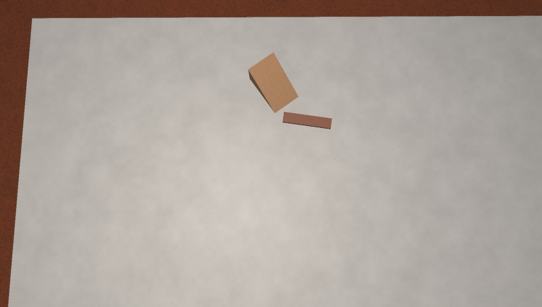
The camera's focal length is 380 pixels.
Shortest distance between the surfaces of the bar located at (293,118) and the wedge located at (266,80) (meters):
0.012
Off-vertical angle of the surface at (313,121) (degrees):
90
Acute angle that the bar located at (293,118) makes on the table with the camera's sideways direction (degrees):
8
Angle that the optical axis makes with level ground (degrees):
82
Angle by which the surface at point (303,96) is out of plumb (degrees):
90
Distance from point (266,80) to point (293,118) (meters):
0.112
